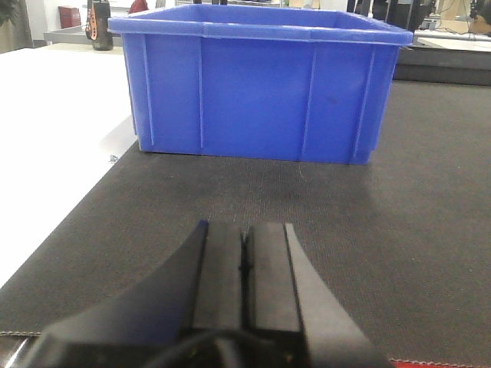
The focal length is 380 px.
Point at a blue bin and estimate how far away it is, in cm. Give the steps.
Location: (257, 85)
Opposite edges: (126, 74), (389, 90)
Size in the image = √((389 − 126)² + (90 − 74)²) = 263 px
True size ≈ 32.8 cm
Depth = focal length × true size / size in the image = 380 × 32.8 / 263 = 47.4 cm
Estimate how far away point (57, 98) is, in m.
0.849
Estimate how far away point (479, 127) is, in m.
0.700
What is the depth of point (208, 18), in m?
0.824
